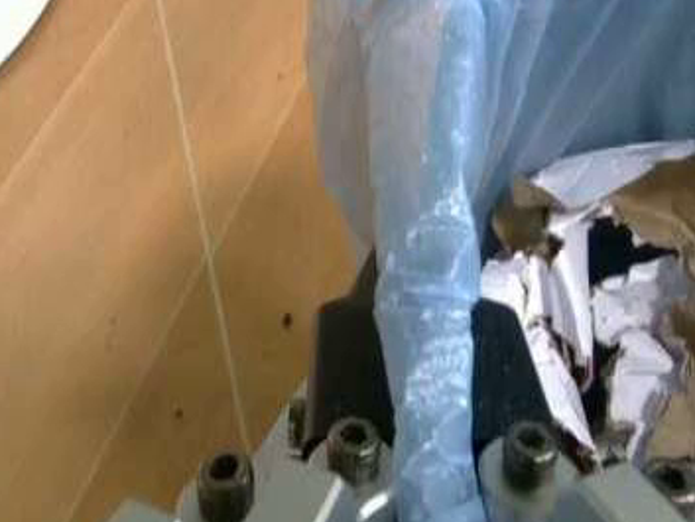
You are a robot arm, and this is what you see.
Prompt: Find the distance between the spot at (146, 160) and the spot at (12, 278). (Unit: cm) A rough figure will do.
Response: ~11 centimeters

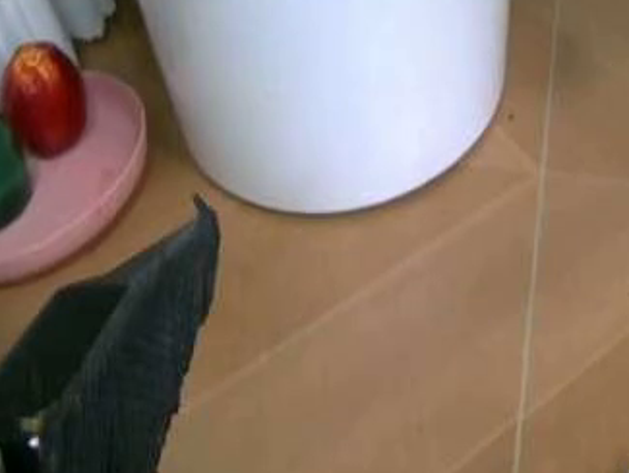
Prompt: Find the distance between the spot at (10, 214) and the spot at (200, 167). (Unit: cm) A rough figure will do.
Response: ~17 centimeters

